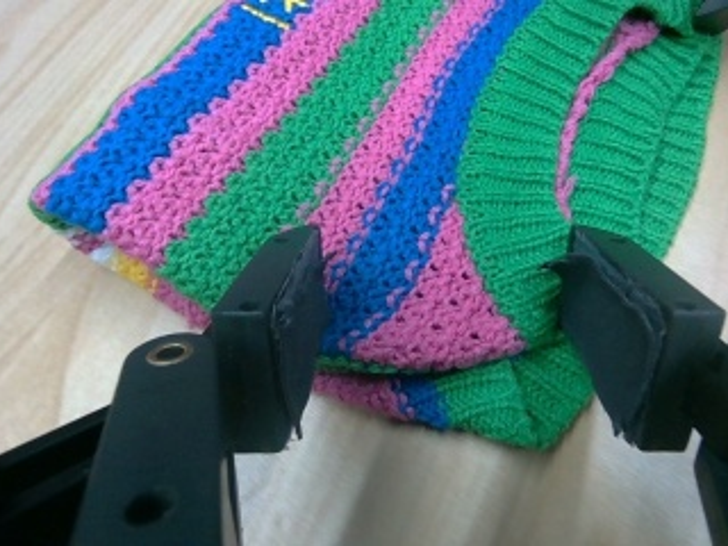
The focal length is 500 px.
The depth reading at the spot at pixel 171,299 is 0.12 meters.
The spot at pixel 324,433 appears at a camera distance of 0.11 meters.
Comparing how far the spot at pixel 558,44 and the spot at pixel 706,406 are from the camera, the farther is the spot at pixel 558,44.
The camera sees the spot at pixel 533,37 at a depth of 0.12 meters.
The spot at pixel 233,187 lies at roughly 0.11 meters from the camera.
